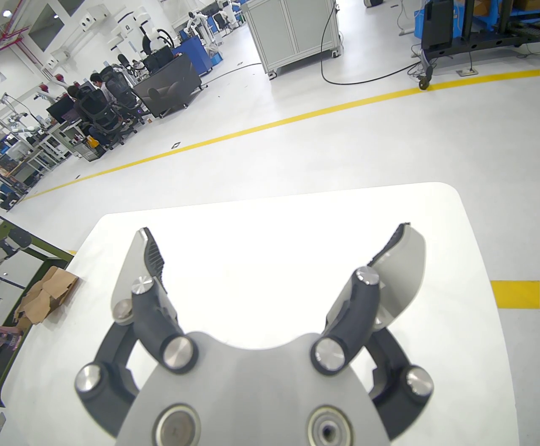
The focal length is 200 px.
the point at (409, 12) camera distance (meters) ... 2.47
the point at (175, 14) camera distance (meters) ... 4.41
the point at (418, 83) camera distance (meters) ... 1.45
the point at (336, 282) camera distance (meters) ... 0.30
